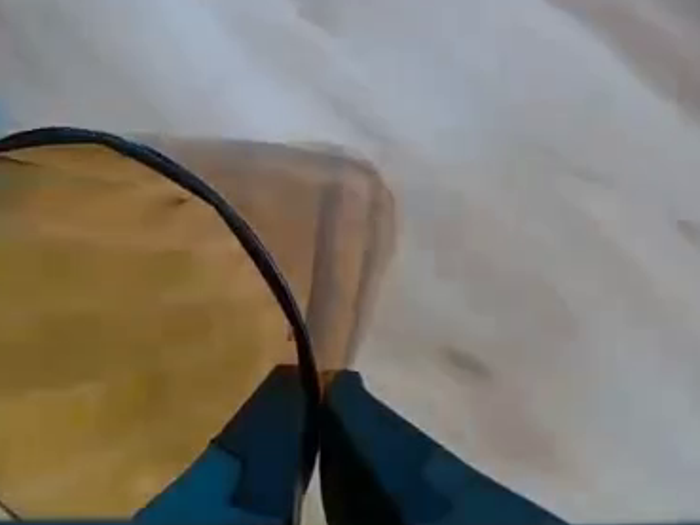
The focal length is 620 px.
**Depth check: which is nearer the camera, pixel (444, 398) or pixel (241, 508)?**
Pixel (241, 508).

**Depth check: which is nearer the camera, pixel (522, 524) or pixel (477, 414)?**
Pixel (522, 524).

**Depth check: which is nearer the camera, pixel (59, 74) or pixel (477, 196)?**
Pixel (477, 196).

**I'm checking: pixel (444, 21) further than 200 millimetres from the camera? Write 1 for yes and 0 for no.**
1

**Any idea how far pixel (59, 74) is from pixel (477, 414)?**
About 343 millimetres.

